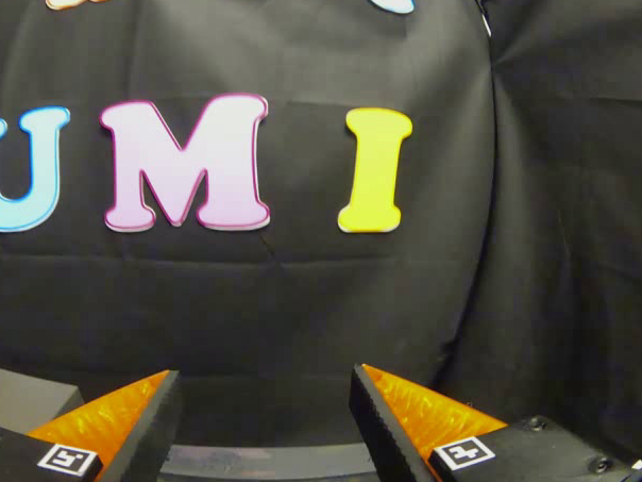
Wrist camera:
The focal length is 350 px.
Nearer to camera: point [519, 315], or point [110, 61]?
point [110, 61]
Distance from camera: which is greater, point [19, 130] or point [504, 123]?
point [504, 123]
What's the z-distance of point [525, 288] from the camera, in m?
around 0.703 m
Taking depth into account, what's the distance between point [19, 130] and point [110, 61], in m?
around 0.274 m
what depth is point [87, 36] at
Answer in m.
around 0.506 m
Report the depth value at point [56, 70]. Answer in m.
around 0.507 m
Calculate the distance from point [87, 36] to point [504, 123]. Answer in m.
around 1.011 m
